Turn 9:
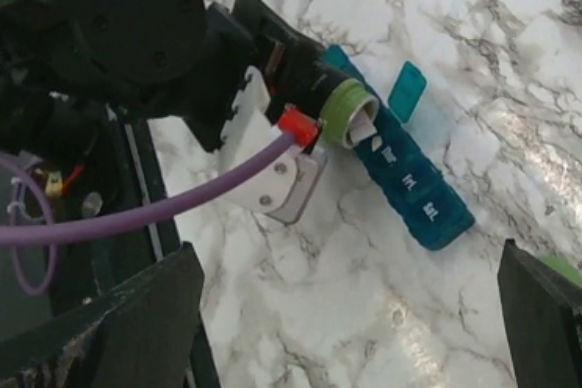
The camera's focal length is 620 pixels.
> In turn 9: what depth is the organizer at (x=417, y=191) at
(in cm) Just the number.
42
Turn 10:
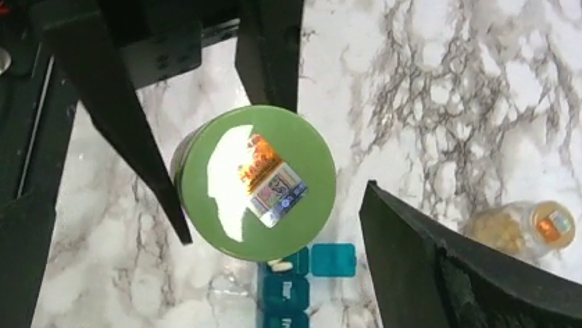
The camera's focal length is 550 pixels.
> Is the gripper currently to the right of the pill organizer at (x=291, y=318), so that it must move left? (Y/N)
N
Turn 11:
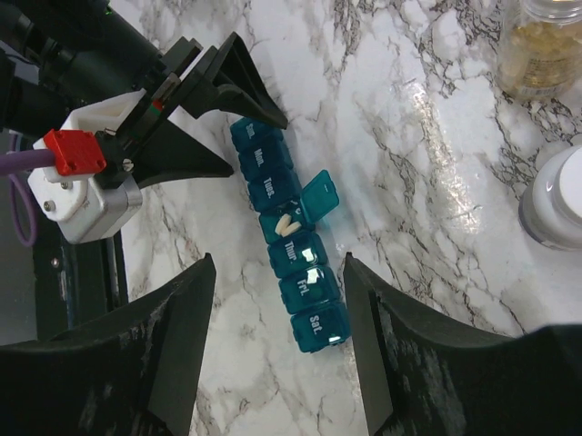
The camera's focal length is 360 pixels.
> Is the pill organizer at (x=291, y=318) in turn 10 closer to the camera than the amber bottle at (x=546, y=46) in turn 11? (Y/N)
N
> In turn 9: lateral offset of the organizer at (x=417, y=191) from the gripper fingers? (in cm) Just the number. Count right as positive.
4
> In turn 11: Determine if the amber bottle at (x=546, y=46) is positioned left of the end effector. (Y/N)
N
